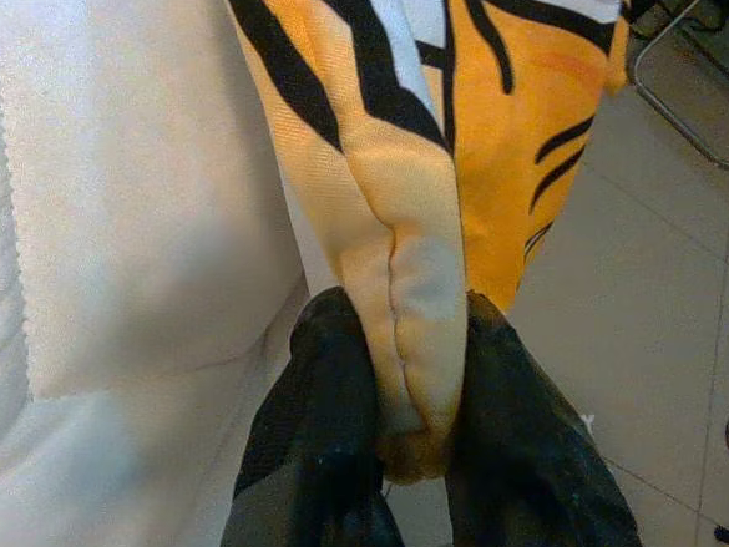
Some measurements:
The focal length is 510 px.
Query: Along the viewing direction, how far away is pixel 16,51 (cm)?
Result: around 10.4 centimeters
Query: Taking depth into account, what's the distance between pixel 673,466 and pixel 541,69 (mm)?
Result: around 949 millimeters
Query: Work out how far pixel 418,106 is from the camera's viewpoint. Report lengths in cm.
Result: around 7.1 centimeters
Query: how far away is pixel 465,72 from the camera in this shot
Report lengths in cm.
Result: around 13.9 centimeters
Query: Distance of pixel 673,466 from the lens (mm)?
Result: around 876 millimeters
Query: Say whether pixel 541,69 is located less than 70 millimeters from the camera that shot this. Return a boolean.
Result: false
